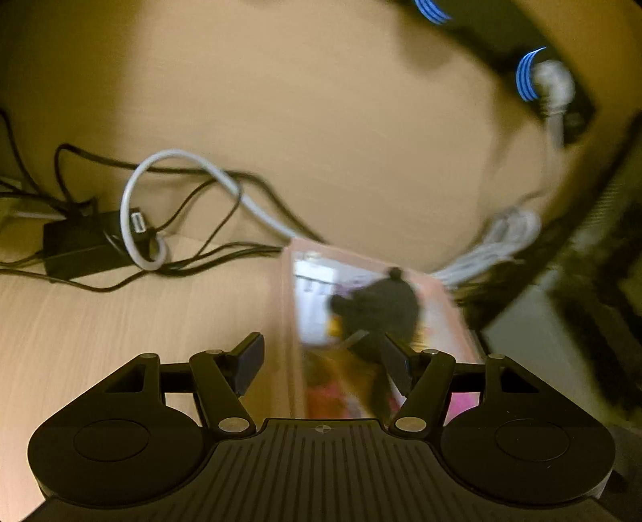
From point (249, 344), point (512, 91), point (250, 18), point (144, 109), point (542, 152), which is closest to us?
point (249, 344)

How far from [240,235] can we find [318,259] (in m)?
0.094

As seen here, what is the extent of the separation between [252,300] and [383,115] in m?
0.217

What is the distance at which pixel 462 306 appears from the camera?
438 mm

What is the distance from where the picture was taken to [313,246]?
11.31 inches

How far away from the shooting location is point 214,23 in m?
0.172

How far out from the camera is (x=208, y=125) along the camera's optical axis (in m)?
0.233

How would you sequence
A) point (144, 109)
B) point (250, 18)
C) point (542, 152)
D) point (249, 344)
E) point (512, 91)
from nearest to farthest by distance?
point (249, 344)
point (250, 18)
point (144, 109)
point (512, 91)
point (542, 152)

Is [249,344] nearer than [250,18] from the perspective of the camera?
Yes

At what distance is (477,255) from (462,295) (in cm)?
10.2

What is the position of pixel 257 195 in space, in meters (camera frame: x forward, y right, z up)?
(0.285, -0.064, 0.066)

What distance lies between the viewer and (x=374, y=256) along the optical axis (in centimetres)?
37.1

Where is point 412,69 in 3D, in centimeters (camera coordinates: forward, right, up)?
(22.3, 8.2, 17.6)

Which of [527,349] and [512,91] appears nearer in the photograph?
[512,91]

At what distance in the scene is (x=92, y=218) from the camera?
21.9 cm

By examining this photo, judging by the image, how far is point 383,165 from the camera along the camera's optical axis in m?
0.289

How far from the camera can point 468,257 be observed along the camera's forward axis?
0.361 metres

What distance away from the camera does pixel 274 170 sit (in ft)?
0.903

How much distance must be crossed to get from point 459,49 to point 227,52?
0.691 ft

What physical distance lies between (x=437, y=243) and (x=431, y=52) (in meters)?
0.239

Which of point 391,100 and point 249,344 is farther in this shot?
point 391,100

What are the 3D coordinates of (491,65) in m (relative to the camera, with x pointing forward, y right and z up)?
(0.216, 0.169, 0.197)

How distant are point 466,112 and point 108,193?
1.250 feet
